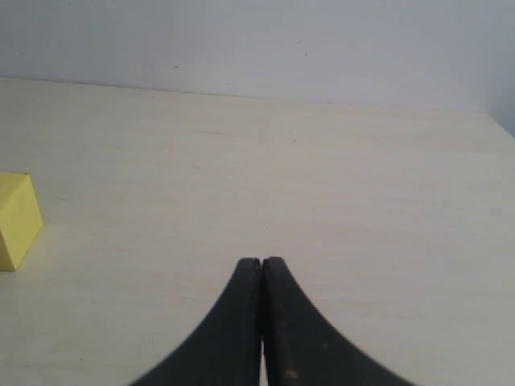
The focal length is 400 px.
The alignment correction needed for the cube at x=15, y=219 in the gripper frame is 18.6 centimeters to the left and 6.5 centimeters down.
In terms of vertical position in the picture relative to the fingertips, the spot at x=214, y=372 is further down.
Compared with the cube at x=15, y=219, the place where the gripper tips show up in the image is lower.
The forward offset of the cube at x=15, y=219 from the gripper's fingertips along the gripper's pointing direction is 18.0 centimeters.
